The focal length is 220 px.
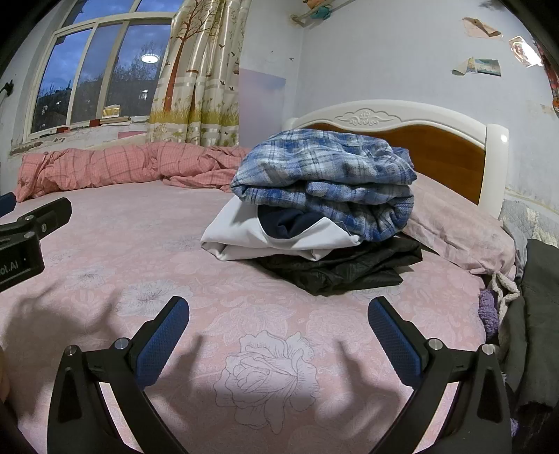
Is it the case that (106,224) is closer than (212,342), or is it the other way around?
(212,342)

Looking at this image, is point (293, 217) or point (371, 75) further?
point (371, 75)

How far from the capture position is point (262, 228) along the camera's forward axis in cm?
22.9

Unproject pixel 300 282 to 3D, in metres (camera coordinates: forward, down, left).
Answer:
(0.238, 0.052, -0.024)

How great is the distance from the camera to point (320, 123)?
123.2 centimetres

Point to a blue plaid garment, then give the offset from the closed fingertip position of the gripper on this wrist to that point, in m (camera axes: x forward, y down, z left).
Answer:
(325,168), offset (0.070, -0.102, -0.044)

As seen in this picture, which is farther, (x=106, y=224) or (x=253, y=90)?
(x=253, y=90)

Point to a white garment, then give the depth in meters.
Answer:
[244,237], 0.247 meters

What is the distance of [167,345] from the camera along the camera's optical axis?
0.075 metres

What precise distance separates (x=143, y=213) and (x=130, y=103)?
1.236 metres

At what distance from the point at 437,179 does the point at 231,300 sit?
34.44 inches

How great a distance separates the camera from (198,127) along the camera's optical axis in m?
1.105

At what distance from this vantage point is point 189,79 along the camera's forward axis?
3.069 feet

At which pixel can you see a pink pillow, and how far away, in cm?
(461, 233), 31.8 cm

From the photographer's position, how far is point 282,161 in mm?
211

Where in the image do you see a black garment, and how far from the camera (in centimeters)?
(349, 269), 22.8 centimeters

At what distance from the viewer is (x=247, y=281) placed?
0.792 ft

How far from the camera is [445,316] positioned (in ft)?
0.579

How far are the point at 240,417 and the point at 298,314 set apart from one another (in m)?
0.112

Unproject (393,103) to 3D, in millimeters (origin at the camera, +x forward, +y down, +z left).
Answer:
(806, -659, -567)

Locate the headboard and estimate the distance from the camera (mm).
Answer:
(436,139), 647 mm

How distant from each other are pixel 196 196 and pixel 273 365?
0.653 meters
